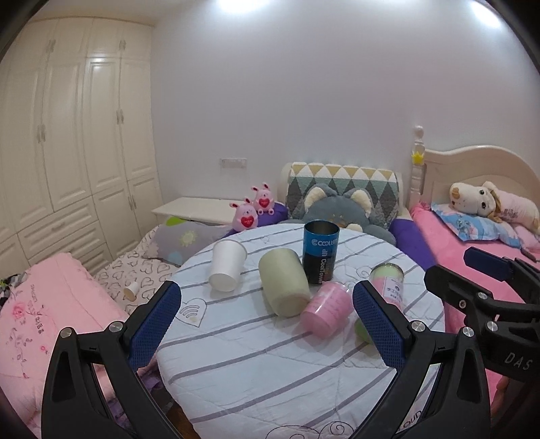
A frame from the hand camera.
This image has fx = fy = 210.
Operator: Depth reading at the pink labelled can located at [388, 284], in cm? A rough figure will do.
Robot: The photo places the pink labelled can located at [388, 284] at a depth of 26 centimeters.
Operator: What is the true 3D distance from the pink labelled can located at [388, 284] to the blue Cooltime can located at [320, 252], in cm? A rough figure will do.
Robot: The blue Cooltime can located at [320, 252] lies at a distance from the pink labelled can located at [388, 284] of about 13 centimeters.
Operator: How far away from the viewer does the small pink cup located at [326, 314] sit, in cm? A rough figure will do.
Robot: Measured from the camera, the small pink cup located at [326, 314] is 25 centimeters away.
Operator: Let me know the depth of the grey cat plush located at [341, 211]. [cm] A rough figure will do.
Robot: The distance from the camera to the grey cat plush located at [341, 211] is 100 centimeters.
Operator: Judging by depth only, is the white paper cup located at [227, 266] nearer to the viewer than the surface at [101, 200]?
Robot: yes
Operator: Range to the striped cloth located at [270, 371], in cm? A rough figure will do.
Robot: From the look of it, the striped cloth located at [270, 371] is 22 centimeters from the camera.
